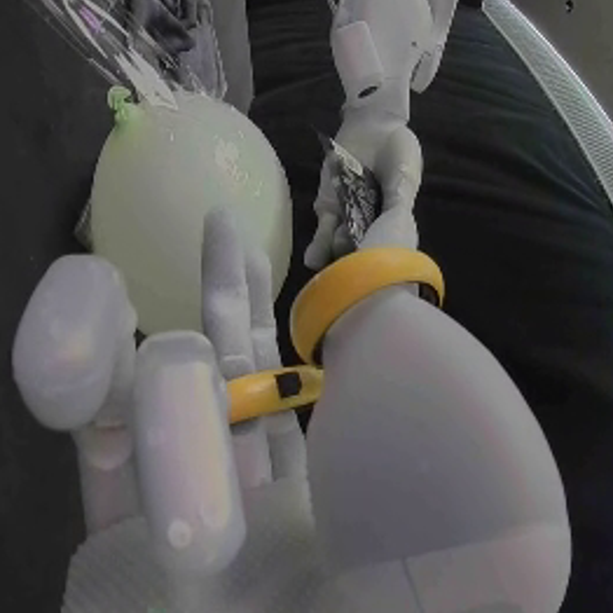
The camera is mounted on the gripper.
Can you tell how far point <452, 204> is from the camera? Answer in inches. 39.5 inches.
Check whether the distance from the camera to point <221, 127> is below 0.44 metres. Yes.
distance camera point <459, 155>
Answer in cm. 111.4 centimetres.
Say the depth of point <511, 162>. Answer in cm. 110.8 centimetres.
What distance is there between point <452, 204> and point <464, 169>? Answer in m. 0.188 metres.
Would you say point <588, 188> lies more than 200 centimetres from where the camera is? No.
